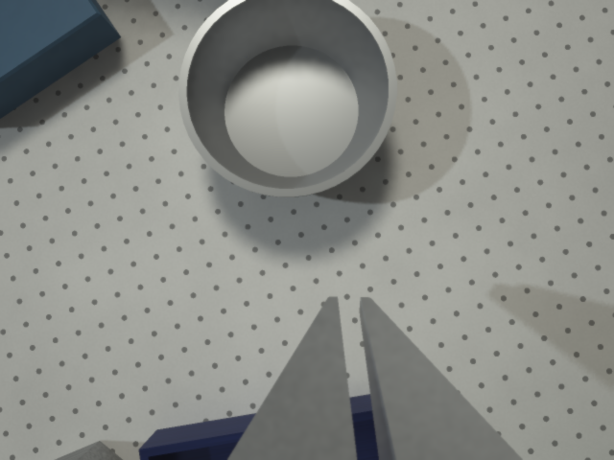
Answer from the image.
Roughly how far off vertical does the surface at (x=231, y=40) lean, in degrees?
roughly 21°

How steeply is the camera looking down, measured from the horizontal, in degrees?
roughly 86°

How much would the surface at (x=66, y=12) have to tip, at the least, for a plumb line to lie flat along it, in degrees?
roughly 90°

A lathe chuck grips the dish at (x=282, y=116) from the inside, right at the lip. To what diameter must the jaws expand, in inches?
roughly 2.4 inches

